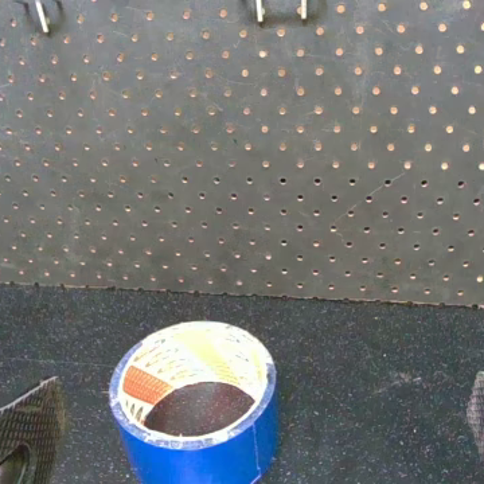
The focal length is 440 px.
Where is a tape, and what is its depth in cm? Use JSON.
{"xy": [194, 378], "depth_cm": 29.5}
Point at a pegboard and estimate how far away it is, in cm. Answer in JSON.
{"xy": [421, 152], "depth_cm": 30.6}
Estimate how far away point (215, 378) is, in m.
0.30
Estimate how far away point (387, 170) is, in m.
0.31
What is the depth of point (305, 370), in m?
0.30
